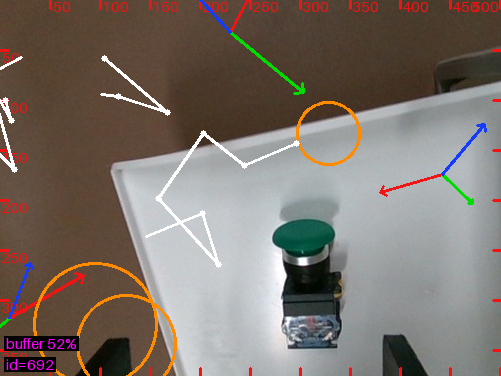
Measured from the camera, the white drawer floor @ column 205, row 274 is 30.1 cm away.
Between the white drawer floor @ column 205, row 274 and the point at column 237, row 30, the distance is 18.6 cm.
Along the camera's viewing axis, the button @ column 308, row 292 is 26.8 cm out.
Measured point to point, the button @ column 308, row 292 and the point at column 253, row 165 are 8.8 cm apart.
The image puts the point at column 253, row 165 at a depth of 27.5 cm.
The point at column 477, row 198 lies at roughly 25.5 cm from the camera.
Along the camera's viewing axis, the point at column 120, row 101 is 36.0 cm out.
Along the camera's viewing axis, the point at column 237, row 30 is 33.2 cm out.
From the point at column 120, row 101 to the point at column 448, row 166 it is 25.8 cm.
